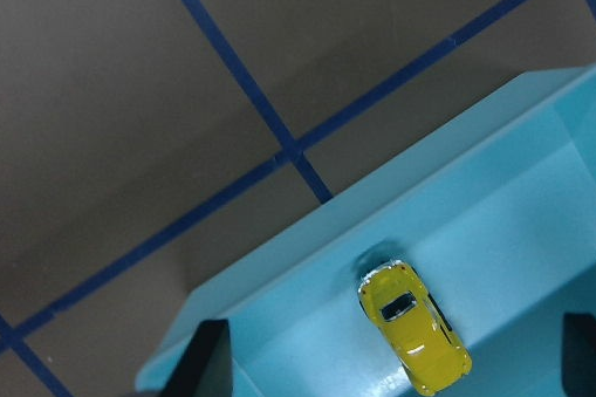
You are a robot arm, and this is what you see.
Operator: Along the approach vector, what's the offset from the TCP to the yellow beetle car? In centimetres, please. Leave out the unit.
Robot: 21.4
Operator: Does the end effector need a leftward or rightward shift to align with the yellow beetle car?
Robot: right
